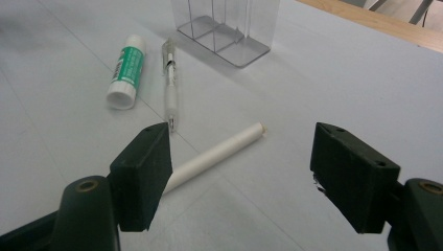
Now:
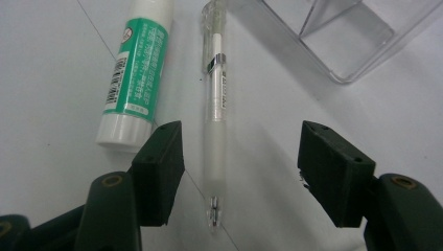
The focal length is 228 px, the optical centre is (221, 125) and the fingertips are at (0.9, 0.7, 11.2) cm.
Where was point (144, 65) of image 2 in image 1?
[131, 63]
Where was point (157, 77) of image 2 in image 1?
[138, 71]
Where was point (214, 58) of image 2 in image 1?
[169, 62]
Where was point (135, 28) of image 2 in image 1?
[126, 50]
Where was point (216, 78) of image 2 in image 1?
[170, 70]
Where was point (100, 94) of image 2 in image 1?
[105, 86]
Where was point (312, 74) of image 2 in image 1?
[223, 66]
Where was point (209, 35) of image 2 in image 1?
[166, 54]
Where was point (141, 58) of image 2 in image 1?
[130, 61]
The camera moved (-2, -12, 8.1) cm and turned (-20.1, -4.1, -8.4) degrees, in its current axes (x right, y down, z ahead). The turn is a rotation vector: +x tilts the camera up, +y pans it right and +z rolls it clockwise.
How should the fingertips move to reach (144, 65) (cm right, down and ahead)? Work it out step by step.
Same point in image 1: (131, 63)
Lens distortion: small
Without the rotation = (131, 63) rotated by (20.1, 4.1, 8.4) degrees = (152, -48)
Shift in y = -48 − 65 = -113 px
Pixels from centre = -48 − 125 = -173 px
Depth = (focal length × move down − pixels from centre × move ahead) / shift = (228 × (-12) − (-173) × 8.1) / (-113) = (-2736 − (-1401.3)) / (-113) = -1334.7 / (-113) = 11.8 cm
Right of the camera = (x − centre x) × depth / focal length = (144 − 221) × 11.8 / 228 = -4.0 cm
Down from the camera = (y − centre y) × depth / focal length = (65 − 125) × 11.8 / 228 = -3.1 cm
Offset = (right, down, depth) − fingertips = (-4.0, -3.1, 11.8) − (0.9, 0.7, 11.2) = (-4.9, -3.8, 0.6) cm
Between the fingers? no
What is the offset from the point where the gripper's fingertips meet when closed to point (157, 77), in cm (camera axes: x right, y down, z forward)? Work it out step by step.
Same point in image 1: (138, 71)
Lens distortion: small
Without the rotation = (138, 71) rotated by (20.1, 4.1, 8.4) degrees = (160, -36)
Shift in y = -36 − 77 = -113 px
Pixels from centre = -36 − 125 = -161 px
Depth = (focal length × move down − pixels from centre × move ahead) / shift = (228 × (-12) − (-161) × 8.1) / (-113) = (-2736 − (-1304.1)) / (-113) = -1431.9 / (-113) = 12.7 cm
Right of the camera = (x − centre x) × depth / focal length = (157 − 221) × 12.7 / 228 = -3.6 cm
Down from the camera = (y − centre y) × depth / focal length = (77 − 125) × 12.7 / 228 = -2.7 cm
Offset = (right, down, depth) − fingertips = (-3.6, -2.7, 12.7) − (0.9, 0.7, 11.2) = (-4.5, -3.4, 1.5) cm
Between the fingers? no
